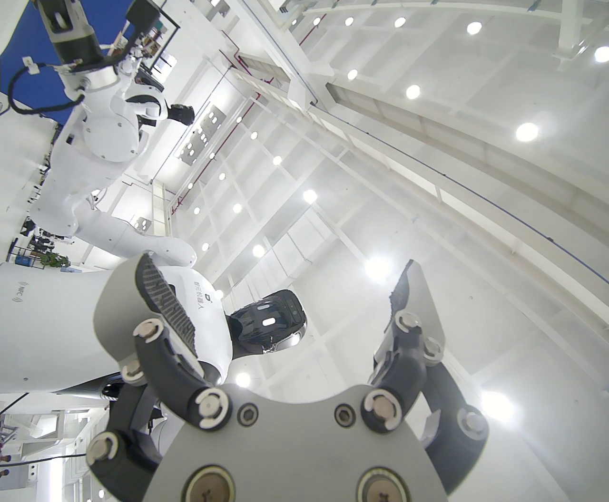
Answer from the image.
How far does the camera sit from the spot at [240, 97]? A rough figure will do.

About 778 cm.

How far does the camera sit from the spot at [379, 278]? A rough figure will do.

About 390 cm.

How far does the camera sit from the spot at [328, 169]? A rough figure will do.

About 536 cm.

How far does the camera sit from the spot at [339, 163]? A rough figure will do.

About 515 cm.

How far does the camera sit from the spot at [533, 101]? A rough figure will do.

About 281 cm.

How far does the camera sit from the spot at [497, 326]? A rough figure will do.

About 276 cm.

